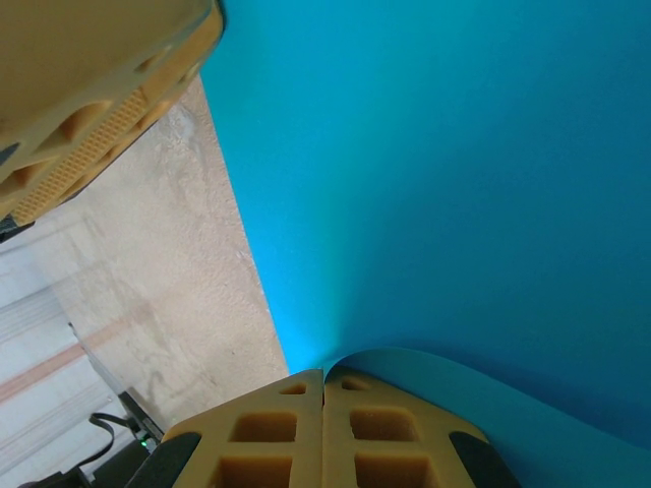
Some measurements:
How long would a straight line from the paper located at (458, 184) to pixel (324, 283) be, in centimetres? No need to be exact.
~4 centimetres
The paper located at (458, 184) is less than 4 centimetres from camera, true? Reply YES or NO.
NO.
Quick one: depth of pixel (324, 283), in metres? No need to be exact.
About 0.09 metres from the camera.
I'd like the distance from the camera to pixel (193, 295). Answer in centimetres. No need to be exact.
The depth is 15 centimetres.
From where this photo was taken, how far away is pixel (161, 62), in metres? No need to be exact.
It's roughly 0.06 metres from the lens.
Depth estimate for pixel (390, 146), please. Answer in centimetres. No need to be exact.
The depth is 6 centimetres.
